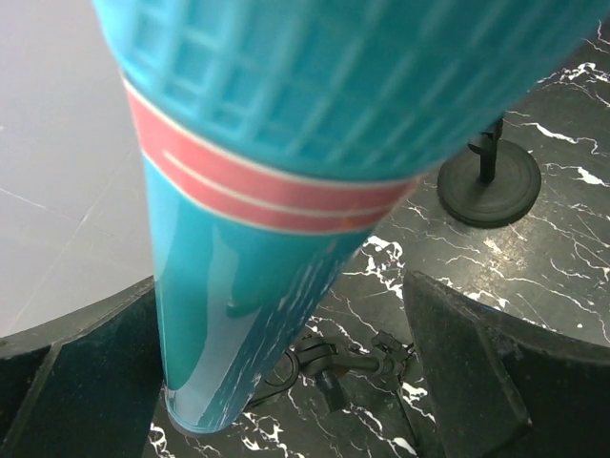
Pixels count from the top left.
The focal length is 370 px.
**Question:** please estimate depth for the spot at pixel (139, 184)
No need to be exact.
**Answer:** 41 cm.

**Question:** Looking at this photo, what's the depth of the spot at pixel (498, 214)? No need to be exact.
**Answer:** 44 cm.

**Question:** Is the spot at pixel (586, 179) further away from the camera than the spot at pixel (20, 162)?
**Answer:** Yes.

